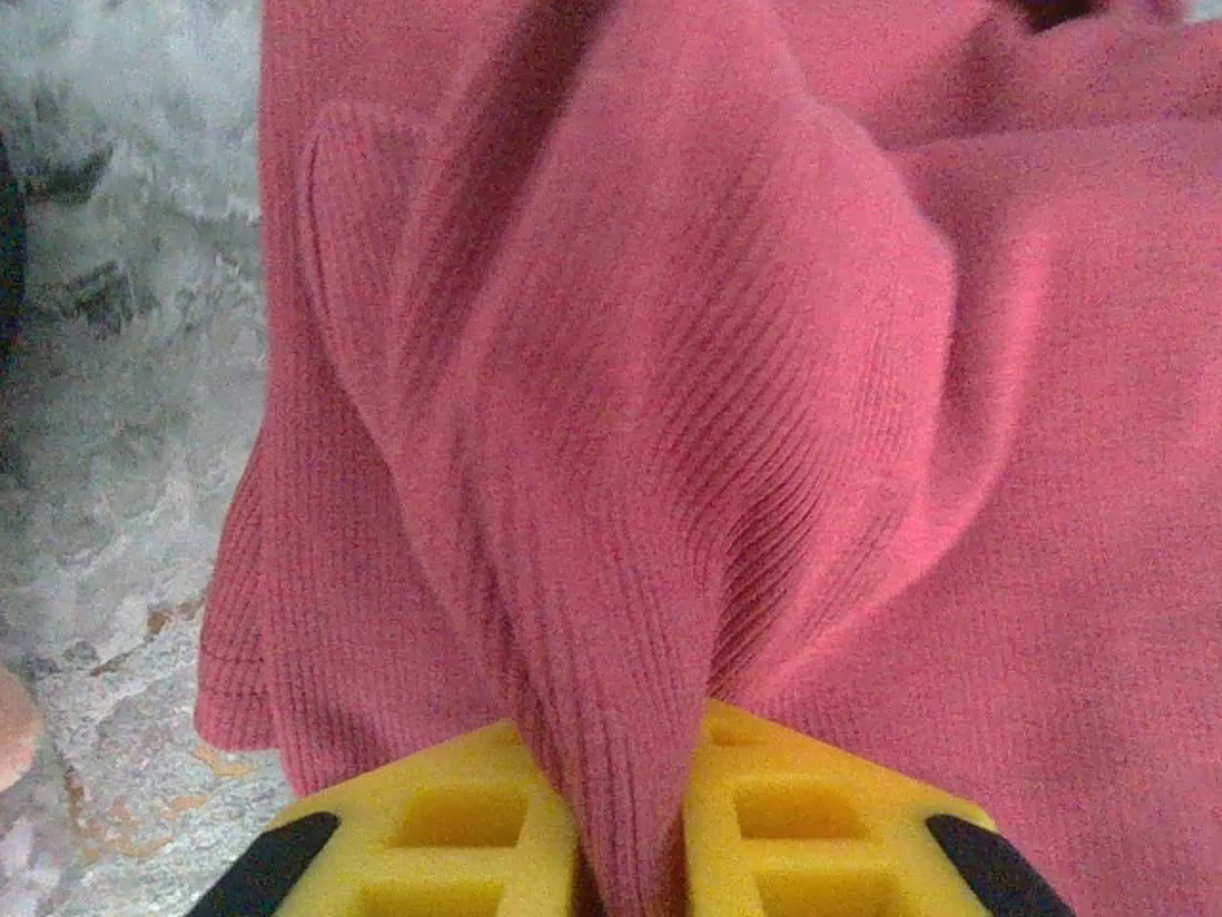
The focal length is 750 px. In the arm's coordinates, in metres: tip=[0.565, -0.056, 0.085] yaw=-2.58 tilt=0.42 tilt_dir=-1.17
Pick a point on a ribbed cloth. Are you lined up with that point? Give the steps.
Ribbed cloth: at (745, 352)
Where the gripper would land: (630, 741)
Offset right in the picture ≈ 0.012 m
Offset up in the picture ≈ 0.047 m
Picture right, in the arm's axes = (cos(yaw), sin(yaw)) = (cos(-2.58), sin(-2.58)) = (-0.846, -0.533)
Picture up, in the arm's axes = (-sin(yaw), cos(yaw)) = (0.533, -0.846)
Move = offset right × picture right + offset up × picture up = 0.012 × (-0.846, -0.533) + 0.047 × (0.533, -0.846) = (0.015, -0.046) m
Target = tip + move = (0.565, -0.056) + (0.015, -0.046) = (0.580, -0.102) m
Distance to move = √(0.015² + (-0.046)²) = 0.048 m
Lined up (within 0.02 m)? 0.048 ≥ 0.02, so no
